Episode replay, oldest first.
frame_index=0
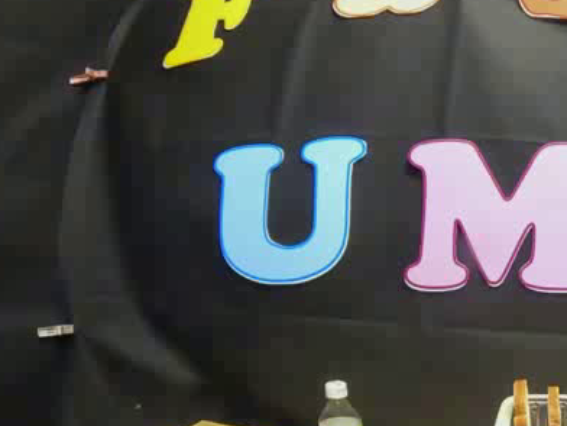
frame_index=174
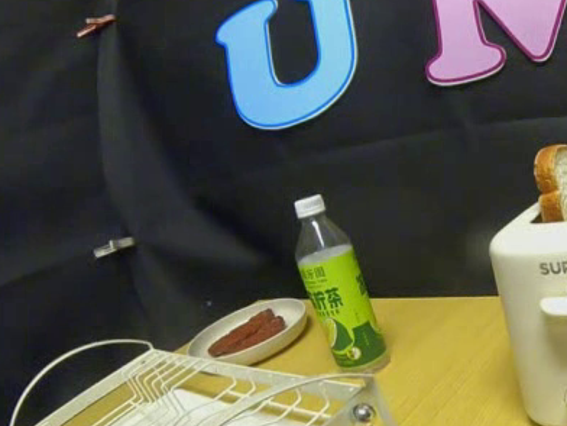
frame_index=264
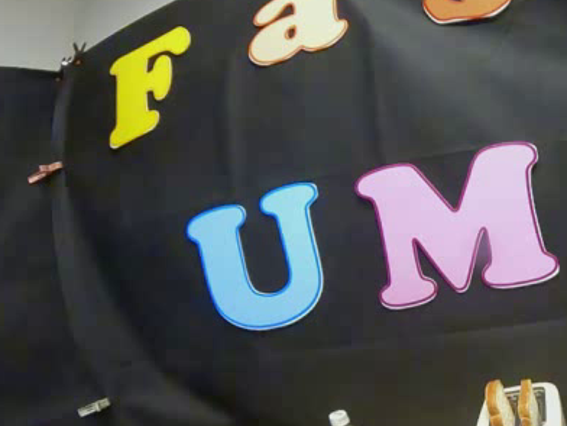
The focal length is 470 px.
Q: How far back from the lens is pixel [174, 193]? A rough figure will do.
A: The camera is 1.13 metres from pixel [174, 193].
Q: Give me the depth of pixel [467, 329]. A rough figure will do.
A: Around 0.80 metres.
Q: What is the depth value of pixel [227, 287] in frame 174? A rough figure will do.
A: 1.08 metres or so.
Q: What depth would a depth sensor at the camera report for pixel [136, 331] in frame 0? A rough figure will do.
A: 1.09 metres.
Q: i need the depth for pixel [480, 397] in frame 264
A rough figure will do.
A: Maybe 0.78 metres.
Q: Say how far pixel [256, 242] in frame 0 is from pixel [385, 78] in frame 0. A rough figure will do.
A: Best guess: 0.43 metres.
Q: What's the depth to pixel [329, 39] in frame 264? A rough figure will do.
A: Close to 1.01 metres.
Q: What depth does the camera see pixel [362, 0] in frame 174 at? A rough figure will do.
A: Around 0.67 metres.
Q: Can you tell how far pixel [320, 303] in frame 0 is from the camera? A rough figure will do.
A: Estimated at 0.86 metres.
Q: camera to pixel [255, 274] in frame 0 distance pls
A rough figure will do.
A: Around 0.93 metres.
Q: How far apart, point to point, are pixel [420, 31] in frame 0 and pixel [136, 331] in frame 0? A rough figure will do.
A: Best guess: 0.96 metres.
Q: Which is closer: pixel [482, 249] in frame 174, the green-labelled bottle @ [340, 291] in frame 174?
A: I'd say the green-labelled bottle @ [340, 291] in frame 174.
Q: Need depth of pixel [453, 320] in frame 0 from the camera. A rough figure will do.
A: Looks like 0.75 metres.
